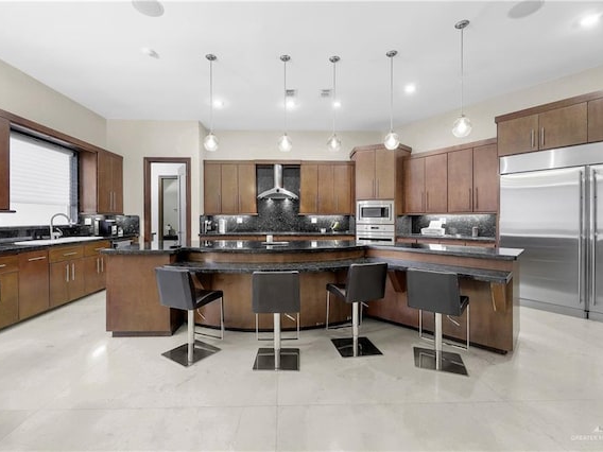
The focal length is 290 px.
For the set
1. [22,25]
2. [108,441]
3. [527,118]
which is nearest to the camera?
[108,441]

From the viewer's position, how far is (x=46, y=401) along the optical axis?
1.96m

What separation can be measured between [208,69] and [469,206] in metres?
4.65

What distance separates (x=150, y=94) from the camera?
455 cm

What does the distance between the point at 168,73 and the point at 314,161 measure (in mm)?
3304

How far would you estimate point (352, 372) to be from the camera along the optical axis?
240cm

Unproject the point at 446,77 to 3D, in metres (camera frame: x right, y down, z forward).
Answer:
(2.07, -2.13, 4.18)

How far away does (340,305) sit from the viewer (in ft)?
11.1

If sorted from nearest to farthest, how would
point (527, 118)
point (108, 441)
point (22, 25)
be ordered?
point (108, 441), point (22, 25), point (527, 118)

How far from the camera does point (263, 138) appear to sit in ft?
21.2

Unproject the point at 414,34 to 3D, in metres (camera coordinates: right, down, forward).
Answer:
(1.23, -2.09, 3.16)

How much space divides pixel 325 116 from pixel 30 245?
504cm

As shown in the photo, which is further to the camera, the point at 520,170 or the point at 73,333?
the point at 520,170

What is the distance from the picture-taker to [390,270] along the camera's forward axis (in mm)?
3068

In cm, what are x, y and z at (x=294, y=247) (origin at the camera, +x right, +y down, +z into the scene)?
(-8, 25, 324)

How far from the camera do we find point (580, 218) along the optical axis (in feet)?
12.4

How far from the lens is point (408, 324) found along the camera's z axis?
3328 millimetres

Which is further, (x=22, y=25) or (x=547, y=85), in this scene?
(x=547, y=85)

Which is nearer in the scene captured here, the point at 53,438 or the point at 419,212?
the point at 53,438

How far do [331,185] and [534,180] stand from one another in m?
3.44

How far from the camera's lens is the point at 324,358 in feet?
8.67

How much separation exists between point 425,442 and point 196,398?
151 cm

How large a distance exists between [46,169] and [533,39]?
6.87m
